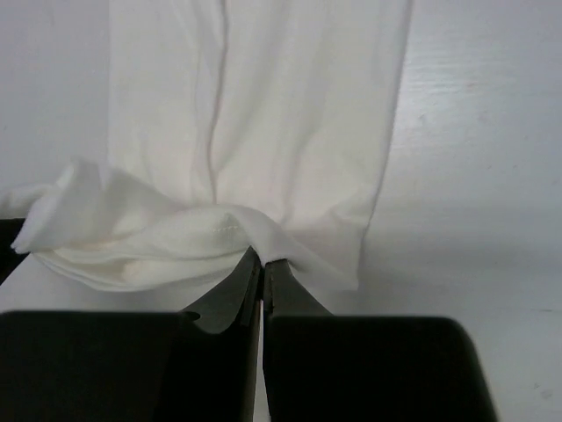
farther item, pixel (10, 259) vs pixel (389, 291):
pixel (389, 291)
deeper object, pixel (302, 35) vs pixel (91, 224):
pixel (302, 35)
pixel (232, 316) observed depth (centimetres):
7.4
